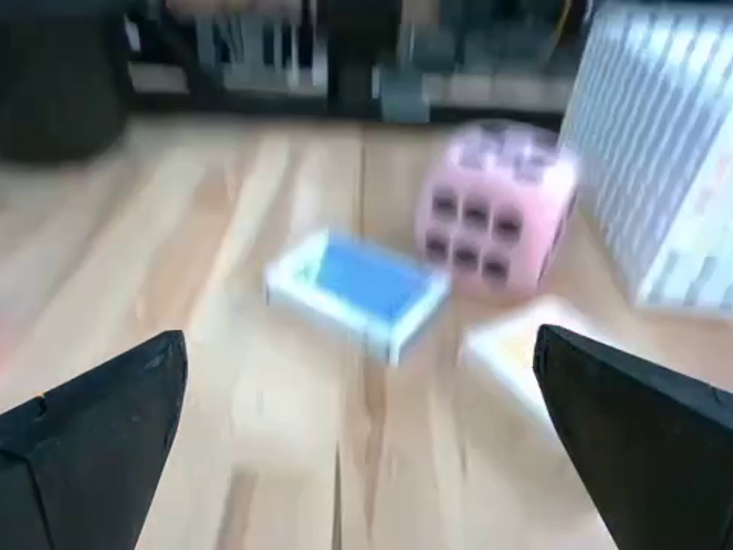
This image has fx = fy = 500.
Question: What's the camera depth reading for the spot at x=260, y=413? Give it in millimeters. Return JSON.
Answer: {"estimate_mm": 234}

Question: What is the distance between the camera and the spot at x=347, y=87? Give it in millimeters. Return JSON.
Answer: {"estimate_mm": 524}

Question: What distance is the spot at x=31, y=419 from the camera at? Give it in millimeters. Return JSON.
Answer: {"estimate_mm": 64}

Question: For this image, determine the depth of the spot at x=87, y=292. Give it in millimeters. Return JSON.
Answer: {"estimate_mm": 292}

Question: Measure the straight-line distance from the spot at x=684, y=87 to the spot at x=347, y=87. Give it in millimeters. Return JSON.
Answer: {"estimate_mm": 318}

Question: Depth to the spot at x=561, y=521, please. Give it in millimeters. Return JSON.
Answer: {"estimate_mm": 206}

